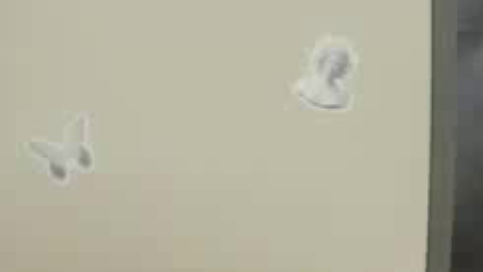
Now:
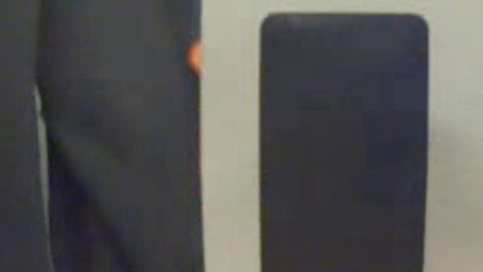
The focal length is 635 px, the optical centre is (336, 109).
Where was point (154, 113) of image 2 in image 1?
out of view
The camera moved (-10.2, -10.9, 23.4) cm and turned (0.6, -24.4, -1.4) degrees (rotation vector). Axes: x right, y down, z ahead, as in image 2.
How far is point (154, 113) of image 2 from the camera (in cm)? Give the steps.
Same point in image 1: out of view, so can't triangulate
Estimated depth: about 89.4 cm
